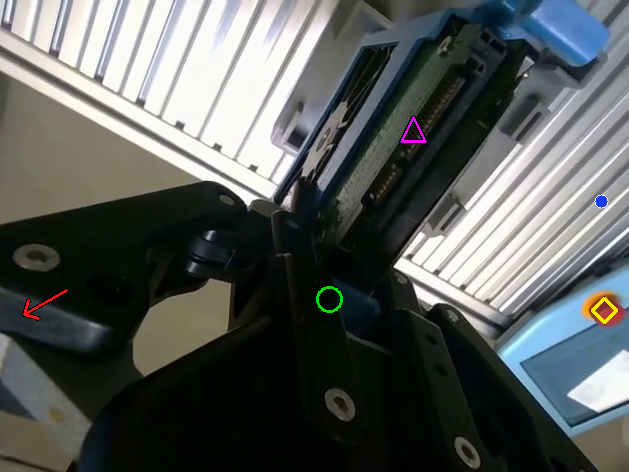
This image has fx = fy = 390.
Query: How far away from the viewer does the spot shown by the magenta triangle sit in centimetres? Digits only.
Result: 11.1
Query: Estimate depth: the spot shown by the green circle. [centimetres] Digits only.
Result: 9.2
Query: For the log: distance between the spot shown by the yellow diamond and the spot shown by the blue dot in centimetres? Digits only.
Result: 11.3
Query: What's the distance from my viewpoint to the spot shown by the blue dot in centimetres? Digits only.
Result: 40.3
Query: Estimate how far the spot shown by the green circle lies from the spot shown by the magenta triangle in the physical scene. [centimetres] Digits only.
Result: 5.5
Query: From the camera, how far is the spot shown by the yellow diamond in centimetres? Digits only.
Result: 39.5
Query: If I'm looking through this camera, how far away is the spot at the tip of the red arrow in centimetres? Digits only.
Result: 6.2
